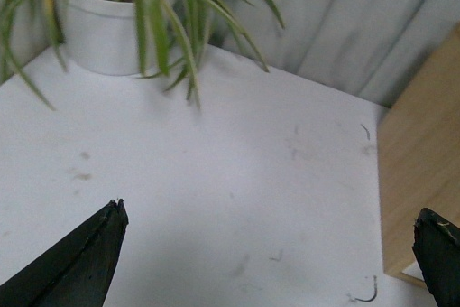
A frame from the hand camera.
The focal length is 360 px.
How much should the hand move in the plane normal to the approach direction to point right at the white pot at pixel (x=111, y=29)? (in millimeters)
161 millimeters left; 48 millimeters down
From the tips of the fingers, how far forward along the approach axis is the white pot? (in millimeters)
377 millimeters
